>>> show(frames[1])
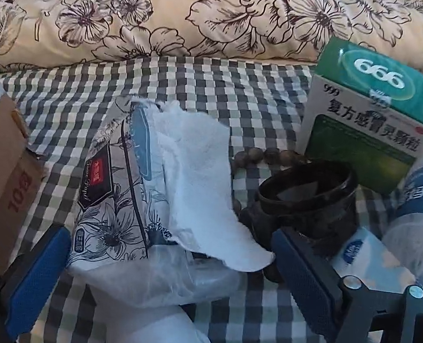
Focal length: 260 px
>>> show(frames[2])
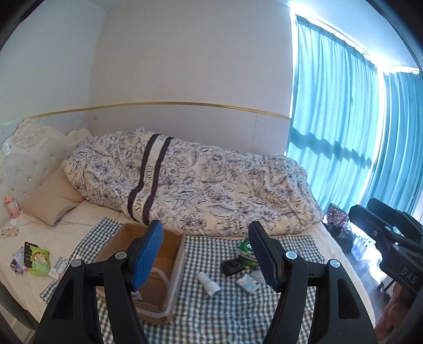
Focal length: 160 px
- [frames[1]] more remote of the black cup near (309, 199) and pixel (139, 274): The black cup near (309, 199).
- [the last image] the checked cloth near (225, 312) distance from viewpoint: 370 millimeters.
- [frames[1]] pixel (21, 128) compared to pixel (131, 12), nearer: Pixel (21, 128).
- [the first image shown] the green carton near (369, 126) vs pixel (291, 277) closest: Pixel (291, 277).
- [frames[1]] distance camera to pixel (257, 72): 261 millimeters.
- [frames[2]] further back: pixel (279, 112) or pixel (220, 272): Pixel (279, 112).
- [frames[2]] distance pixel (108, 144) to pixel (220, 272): 978 millimeters.
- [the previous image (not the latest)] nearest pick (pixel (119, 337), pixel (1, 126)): Pixel (119, 337).
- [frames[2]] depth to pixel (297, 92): 1179 millimeters.
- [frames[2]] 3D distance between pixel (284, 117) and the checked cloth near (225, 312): 1452 millimeters.
